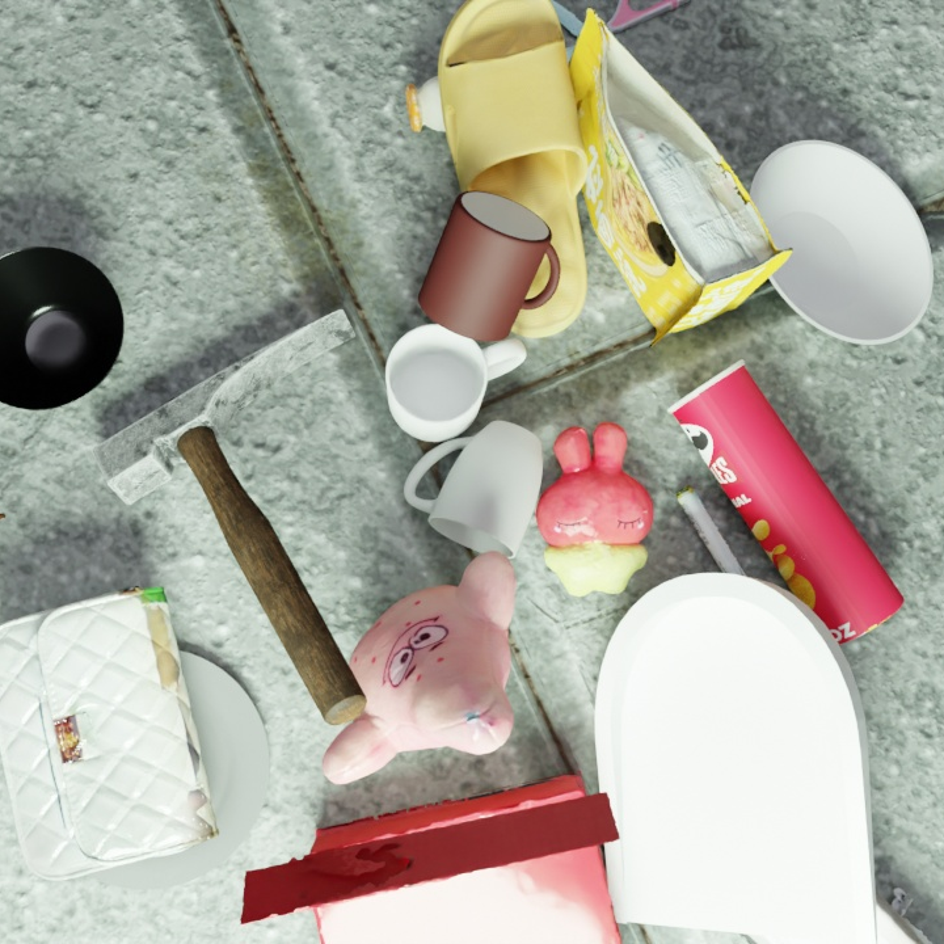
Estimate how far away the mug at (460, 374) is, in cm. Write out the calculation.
Opposite edges: (386, 360), (524, 360)
Physical size parallel to the image plane ~ 10.5 cm
Size in pixels = 524 - 386 = 138 px
Focal length ~ 1200 px
Depth = focal length * physical size / size in pixels = 1200 * 10.5 / 138 = 91.3 cm
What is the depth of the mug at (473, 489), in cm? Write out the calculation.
Opposite edges: (404, 486), (541, 486)
Physical size parallel to the image plane ~ 10.5 cm
Size in pixels = 541 - 404 = 137 px
Depth = focal length * physical size / size in pixels = 1200 * 10.5 / 137 = 92.0 cm
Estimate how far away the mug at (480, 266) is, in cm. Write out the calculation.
Opposite edges: (520, 204), (468, 338)
Physical size parallel to the image plane ~ 10.5 cm
Size in pixels = sqrt((520 - 468)**2 + (338 - 204)**2) = 144 px
Depth = focal length * physical size / size in pixels = 1200 * 10.5 / 144 = 87.5 cm
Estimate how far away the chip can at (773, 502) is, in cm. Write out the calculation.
Opposite edges: (701, 383), (869, 630)
Physical size parallel to the image plane ~ 23.0 cm
Size in pixels = sqrt((869 - 701)**2 + (630 - 383)**2) = 299 px
Depth = focal length * physical size / size in pixels = 1200 * 23.0 / 299 = 92.3 cm
